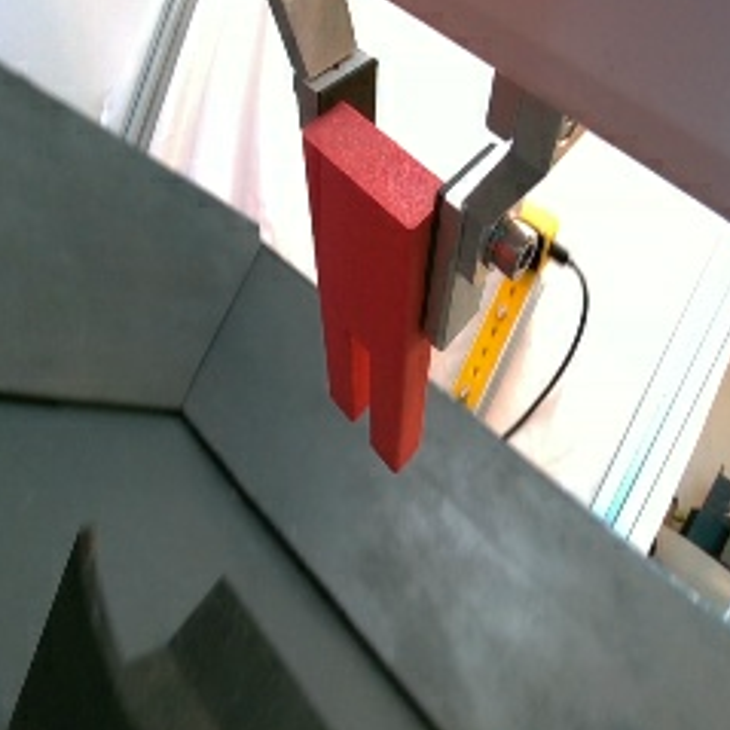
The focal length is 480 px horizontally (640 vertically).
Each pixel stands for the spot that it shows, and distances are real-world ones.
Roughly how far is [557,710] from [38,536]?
0.355 m

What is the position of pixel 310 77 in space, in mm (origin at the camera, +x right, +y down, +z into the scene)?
(-15, -57, 126)

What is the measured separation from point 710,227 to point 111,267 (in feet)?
1.962

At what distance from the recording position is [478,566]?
400 mm

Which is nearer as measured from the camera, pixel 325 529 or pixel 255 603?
pixel 255 603

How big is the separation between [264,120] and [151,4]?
1.114 feet

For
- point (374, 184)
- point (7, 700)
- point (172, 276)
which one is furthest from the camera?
point (172, 276)

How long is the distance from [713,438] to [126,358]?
15.834ft

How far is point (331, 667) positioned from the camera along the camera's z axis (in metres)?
0.338

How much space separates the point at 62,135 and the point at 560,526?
0.510 metres

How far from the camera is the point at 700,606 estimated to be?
38.4cm

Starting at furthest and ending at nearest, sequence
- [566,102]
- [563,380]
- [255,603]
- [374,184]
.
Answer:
[563,380]
[255,603]
[374,184]
[566,102]

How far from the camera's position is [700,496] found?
4005 millimetres

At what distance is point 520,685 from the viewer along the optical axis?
1.154ft

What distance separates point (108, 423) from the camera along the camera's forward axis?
0.412 metres

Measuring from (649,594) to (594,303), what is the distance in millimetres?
243

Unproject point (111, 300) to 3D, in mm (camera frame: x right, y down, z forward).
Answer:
(-234, -44, 436)

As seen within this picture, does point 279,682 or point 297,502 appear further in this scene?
point 297,502

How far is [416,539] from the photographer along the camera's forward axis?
1.354 ft

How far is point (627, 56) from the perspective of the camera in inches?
2.48

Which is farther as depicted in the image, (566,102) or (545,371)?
(545,371)

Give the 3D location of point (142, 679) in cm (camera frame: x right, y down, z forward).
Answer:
(-11.3, 11.9, 24.0)

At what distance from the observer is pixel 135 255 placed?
0.467 meters
